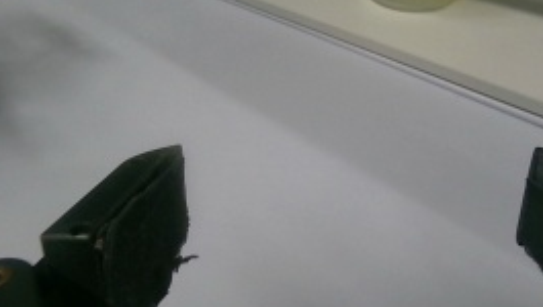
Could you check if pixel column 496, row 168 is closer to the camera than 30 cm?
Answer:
Yes.
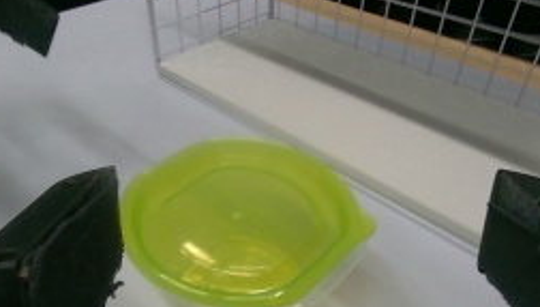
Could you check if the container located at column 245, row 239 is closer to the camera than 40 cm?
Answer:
Yes.
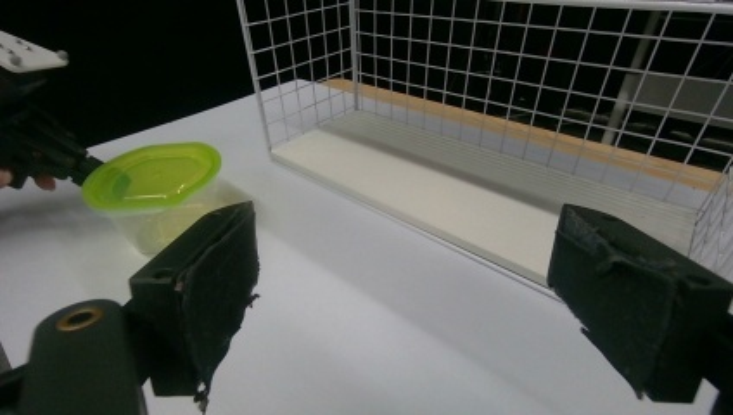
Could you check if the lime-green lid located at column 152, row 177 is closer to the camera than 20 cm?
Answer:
No.
